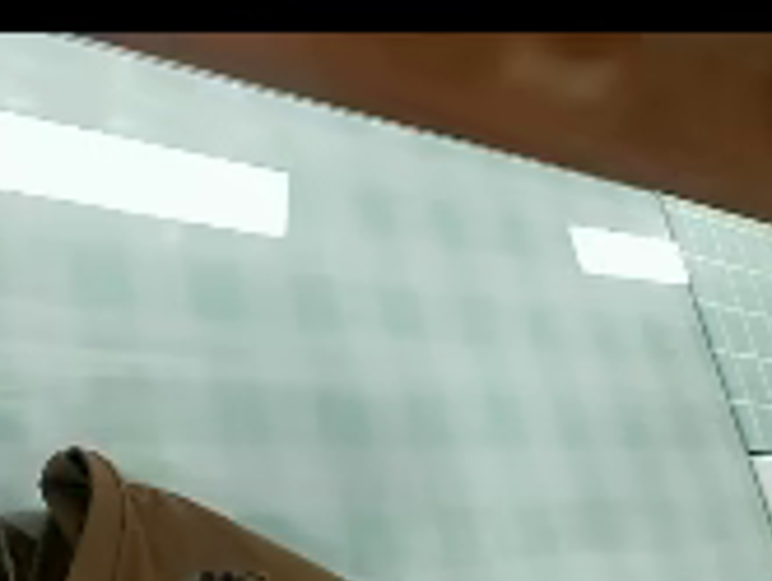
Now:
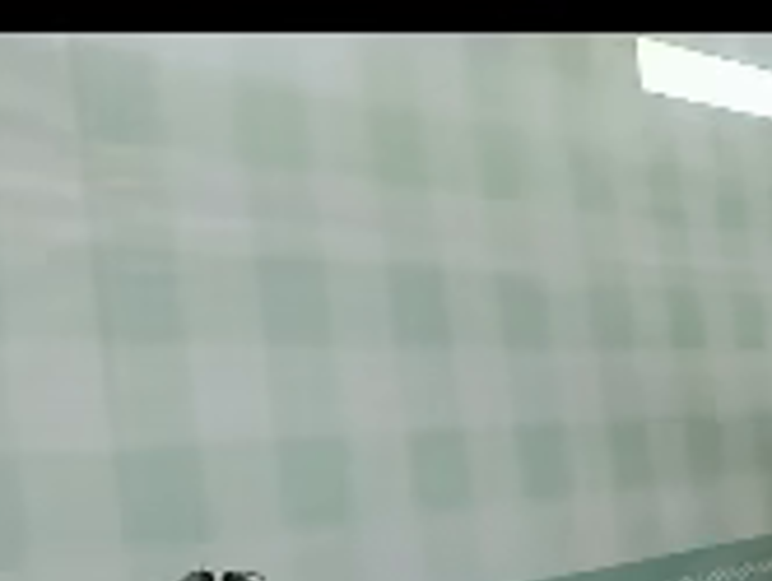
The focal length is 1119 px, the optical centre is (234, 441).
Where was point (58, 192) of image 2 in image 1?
out of view
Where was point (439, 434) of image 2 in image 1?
[263, 517]
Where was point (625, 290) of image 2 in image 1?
[437, 401]
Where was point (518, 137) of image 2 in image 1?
[323, 282]
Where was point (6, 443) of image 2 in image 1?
out of view
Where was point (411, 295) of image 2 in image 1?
[230, 406]
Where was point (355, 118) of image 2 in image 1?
[172, 272]
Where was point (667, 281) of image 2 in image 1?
[478, 393]
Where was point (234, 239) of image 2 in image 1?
[67, 365]
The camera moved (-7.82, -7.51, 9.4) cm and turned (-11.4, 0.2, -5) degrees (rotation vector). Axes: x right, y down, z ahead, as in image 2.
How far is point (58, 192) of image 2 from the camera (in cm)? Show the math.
In image 1: out of view, so can't triangulate
Estimated depth ≈ 40.1 cm
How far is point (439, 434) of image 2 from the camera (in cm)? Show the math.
In image 1: (263, 517)
Lens distortion: small
Corrected for the turn = (263, 517) rotated by (11.4, -0.2, 5) degrees = (262, 296)
Disparity in x = 262 - 439 = -177 px
Pixels from centre = 262 - 234 = 28 px
Depth = (focal length · move right - pixels from centre · move ahead) / disparity = (1119 · (-7.82) - 28 · 9.4) / (-177) = (-8750.58 - 263.2) / (-177) = -9013.78 / (-177) = 50.9 cm
